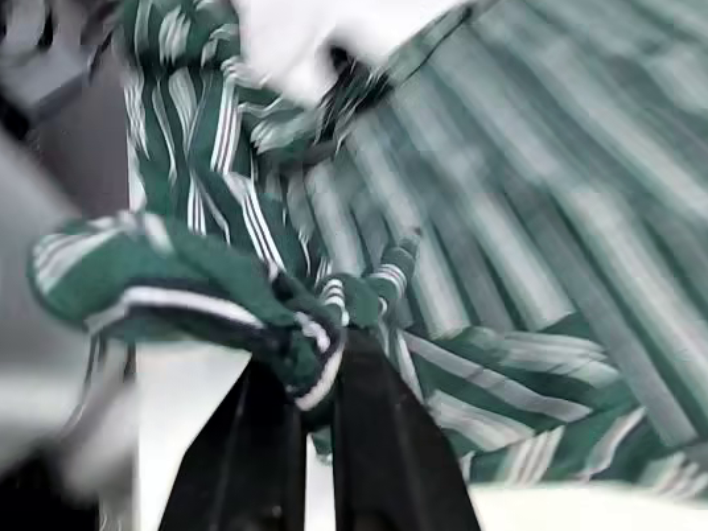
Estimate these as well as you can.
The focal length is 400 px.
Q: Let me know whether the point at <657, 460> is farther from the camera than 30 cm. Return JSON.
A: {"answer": false}
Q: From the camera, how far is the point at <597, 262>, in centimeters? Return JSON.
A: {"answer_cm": 18.9}
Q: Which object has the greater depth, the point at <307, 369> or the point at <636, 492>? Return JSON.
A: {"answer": "point at <636, 492>"}
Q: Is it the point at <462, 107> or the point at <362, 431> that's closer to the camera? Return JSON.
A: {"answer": "point at <362, 431>"}
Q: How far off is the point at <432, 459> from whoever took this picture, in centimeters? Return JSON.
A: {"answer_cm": 6.0}
